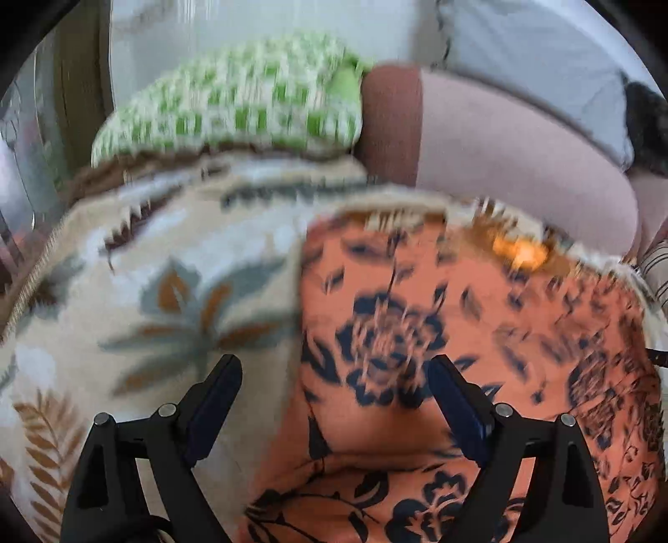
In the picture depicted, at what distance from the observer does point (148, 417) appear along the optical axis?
109 mm

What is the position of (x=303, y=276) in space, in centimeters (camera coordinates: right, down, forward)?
(-2.1, -0.7, 17.8)

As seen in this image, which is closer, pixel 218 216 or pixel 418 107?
pixel 218 216

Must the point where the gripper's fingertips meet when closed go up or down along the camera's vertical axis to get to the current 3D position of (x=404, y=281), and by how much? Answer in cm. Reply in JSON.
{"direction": "up", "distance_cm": 3.9}

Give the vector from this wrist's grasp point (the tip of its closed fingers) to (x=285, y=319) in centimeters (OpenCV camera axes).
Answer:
(-3.1, -1.3, 4.0)

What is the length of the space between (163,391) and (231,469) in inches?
2.50

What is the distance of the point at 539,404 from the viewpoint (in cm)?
11.3

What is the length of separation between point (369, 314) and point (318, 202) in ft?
0.540

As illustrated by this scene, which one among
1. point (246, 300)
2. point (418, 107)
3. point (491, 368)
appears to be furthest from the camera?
point (418, 107)

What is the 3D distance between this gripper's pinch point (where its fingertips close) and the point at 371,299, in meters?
0.049

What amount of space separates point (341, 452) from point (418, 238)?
0.646ft

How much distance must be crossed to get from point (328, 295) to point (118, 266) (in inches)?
8.86

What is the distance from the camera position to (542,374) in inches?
4.99

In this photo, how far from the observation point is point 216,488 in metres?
0.091

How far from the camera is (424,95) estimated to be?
30.6 centimetres

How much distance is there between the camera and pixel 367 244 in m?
0.201

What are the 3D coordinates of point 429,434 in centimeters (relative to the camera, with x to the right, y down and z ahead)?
(4.9, 7.5, 10.9)

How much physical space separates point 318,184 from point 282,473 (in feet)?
0.969

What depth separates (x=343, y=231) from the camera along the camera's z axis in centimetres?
21.2

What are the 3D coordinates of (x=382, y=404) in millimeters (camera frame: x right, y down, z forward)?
(25, 59, 119)

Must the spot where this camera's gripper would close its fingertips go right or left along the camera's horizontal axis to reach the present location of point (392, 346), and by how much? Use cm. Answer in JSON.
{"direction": "right", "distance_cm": 3.4}

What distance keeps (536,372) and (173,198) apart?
0.402m

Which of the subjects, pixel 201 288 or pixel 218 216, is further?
pixel 218 216

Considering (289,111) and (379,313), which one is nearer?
(379,313)

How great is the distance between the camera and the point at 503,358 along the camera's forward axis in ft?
0.445

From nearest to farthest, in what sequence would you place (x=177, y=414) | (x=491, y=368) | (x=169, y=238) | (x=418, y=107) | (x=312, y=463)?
(x=177, y=414)
(x=312, y=463)
(x=491, y=368)
(x=169, y=238)
(x=418, y=107)

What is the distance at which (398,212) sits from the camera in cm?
27.8
